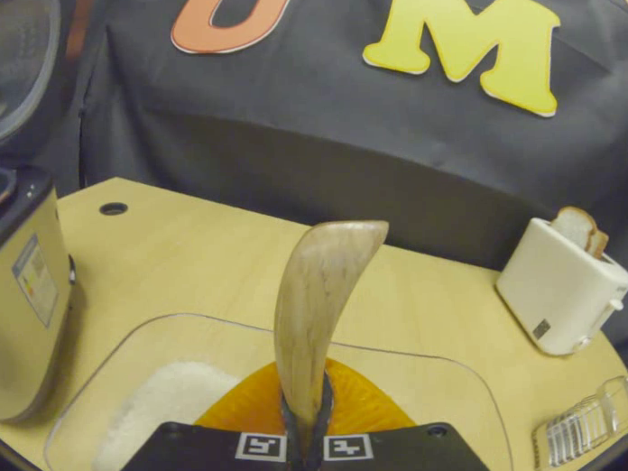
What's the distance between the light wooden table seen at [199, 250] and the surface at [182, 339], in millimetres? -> ~196 mm
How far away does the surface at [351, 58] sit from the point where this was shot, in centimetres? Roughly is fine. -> Close to 48 cm.
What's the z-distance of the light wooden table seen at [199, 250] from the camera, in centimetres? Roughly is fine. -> Somewhere near 42 cm.
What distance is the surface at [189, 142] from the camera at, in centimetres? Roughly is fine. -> It's 65 cm away.
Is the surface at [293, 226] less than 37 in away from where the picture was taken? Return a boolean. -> True
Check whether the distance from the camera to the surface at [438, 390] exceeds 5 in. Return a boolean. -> True
